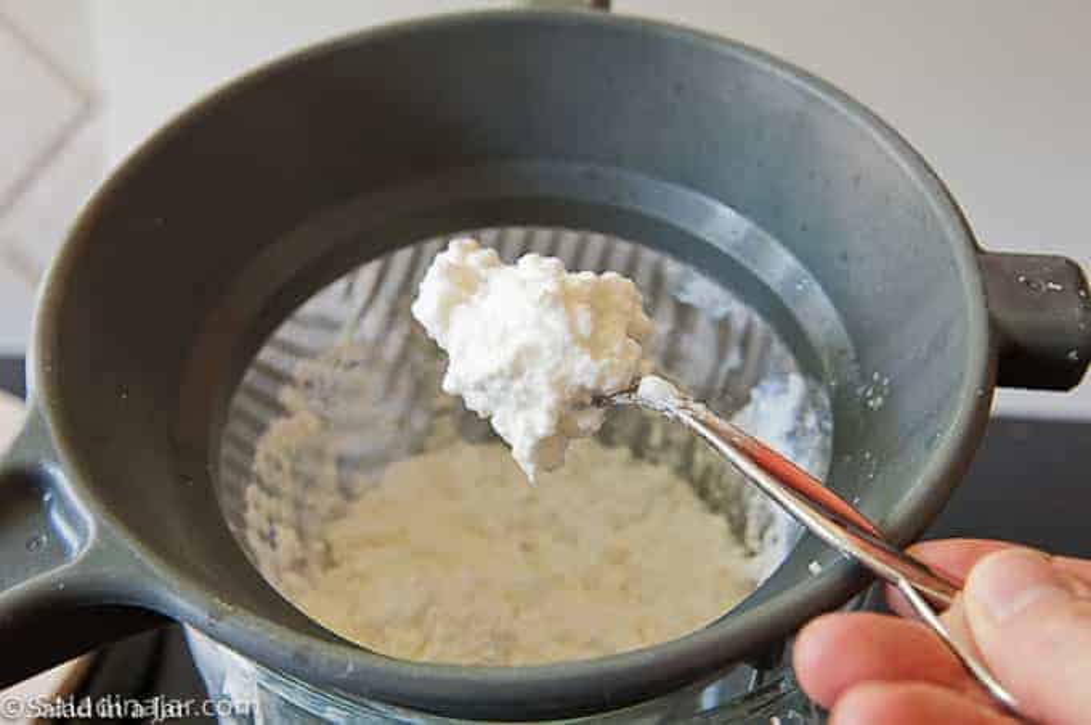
the depth at the metal spoon at column 817, row 514? Reply in plain English.
0.345 m from the camera.
